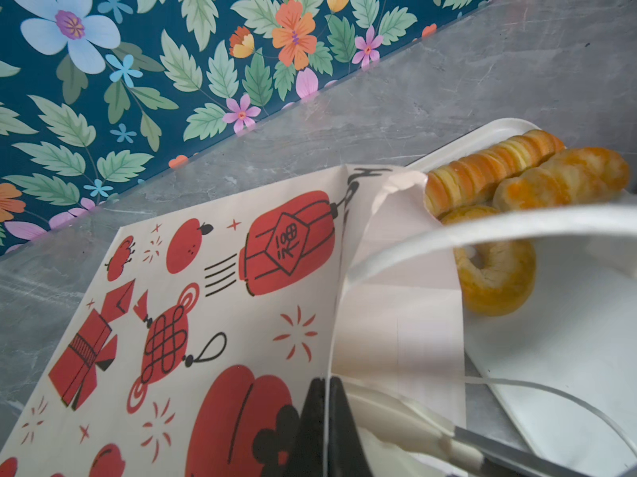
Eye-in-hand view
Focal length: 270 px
Query: Using depth, how far is pixel <562, 293> from pixel <559, 281>?
Result: 0.011 m
Query: Farther one, pixel <297, 79> or pixel <562, 293>?
Result: pixel <297, 79>
Query: Guess how far pixel <499, 397> is from the lens.
Result: 0.207 m
